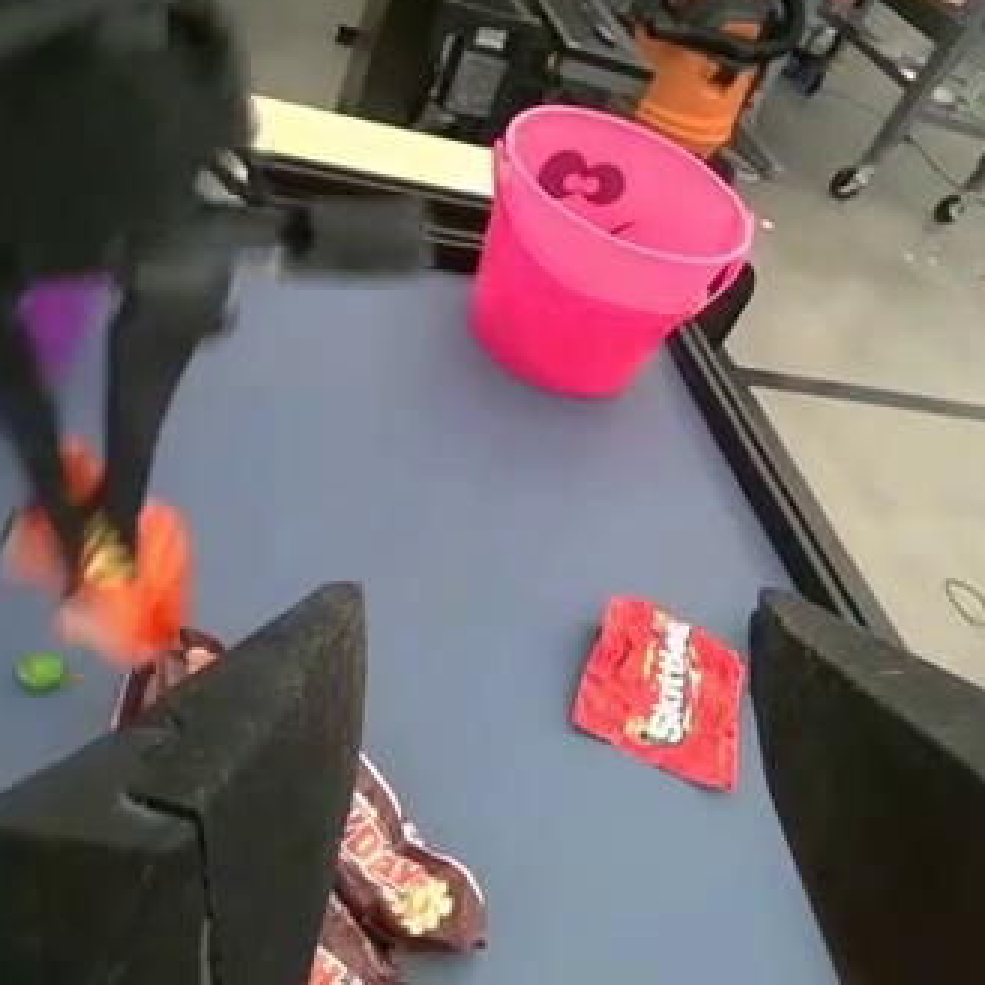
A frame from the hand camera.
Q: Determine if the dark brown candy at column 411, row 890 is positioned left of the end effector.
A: yes
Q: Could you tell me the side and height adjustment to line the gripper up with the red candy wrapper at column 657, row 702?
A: right 2.7 in; down 7.6 in
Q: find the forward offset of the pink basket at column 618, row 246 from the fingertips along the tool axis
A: 15.3 in
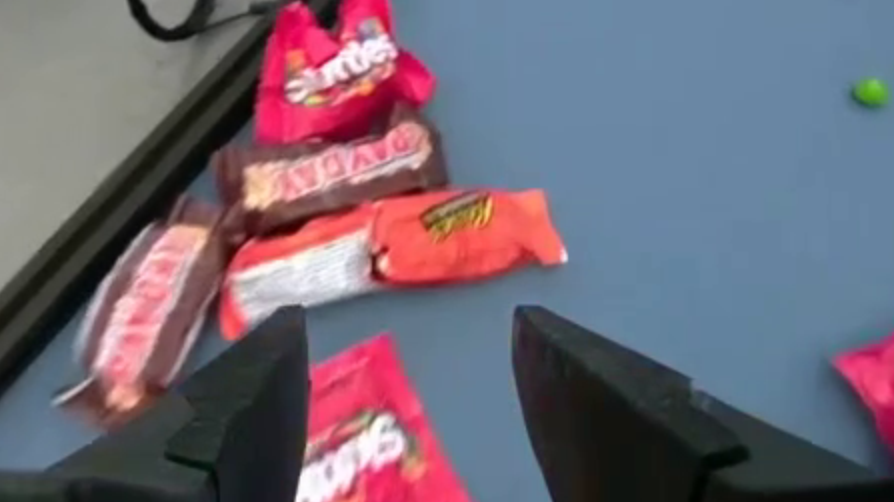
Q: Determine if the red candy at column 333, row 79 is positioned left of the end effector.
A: yes
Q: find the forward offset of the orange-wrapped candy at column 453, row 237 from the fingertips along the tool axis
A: 5.2 in
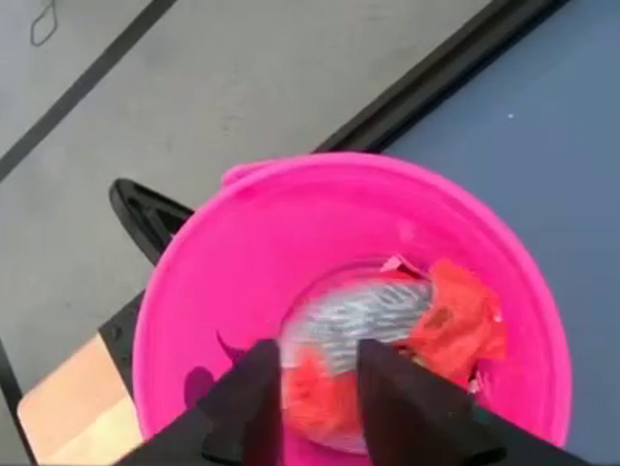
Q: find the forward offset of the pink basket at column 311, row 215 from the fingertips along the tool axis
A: 4.1 in
